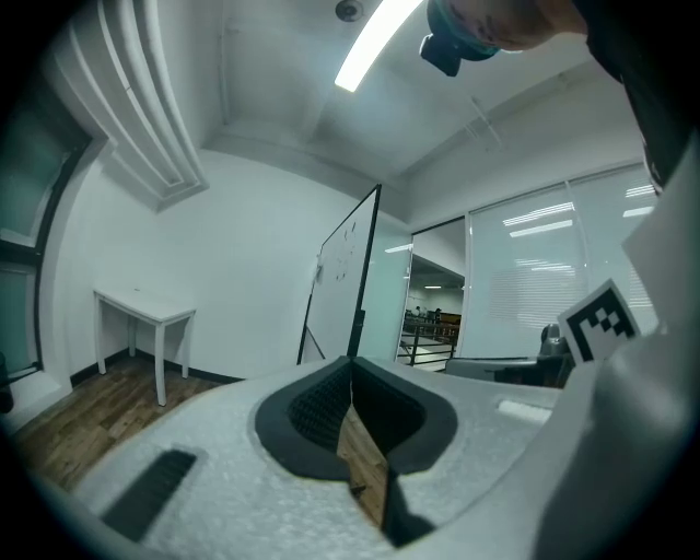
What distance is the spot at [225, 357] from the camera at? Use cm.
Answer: About 140.0 cm from the camera.
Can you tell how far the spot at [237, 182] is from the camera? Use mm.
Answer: 1521 mm.
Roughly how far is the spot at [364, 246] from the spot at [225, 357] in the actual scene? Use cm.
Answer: Roughly 183.0 cm in a straight line.
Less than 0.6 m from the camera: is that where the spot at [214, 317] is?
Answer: no
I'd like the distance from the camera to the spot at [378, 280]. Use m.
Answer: Depth: 2.152 m.
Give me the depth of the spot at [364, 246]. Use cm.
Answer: Approximately 67.9 cm.
